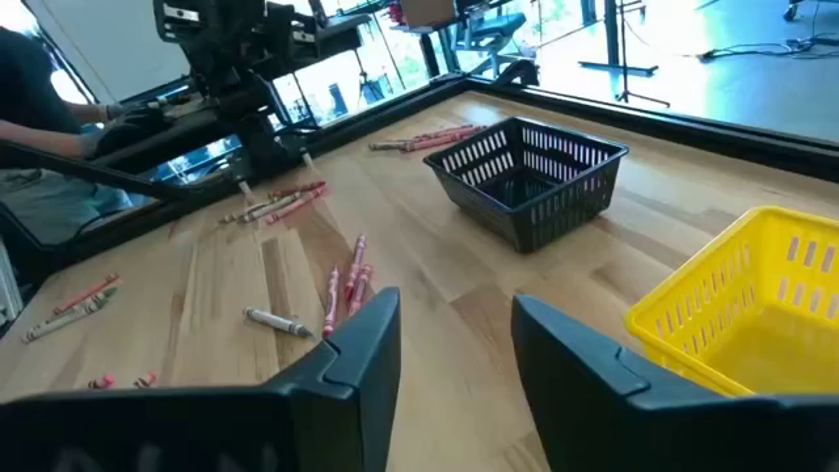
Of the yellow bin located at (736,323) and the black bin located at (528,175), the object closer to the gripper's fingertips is the yellow bin.
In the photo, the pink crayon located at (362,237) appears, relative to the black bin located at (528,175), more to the left.
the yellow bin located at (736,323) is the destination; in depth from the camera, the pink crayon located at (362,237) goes closer
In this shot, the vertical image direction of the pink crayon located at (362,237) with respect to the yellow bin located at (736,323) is up.
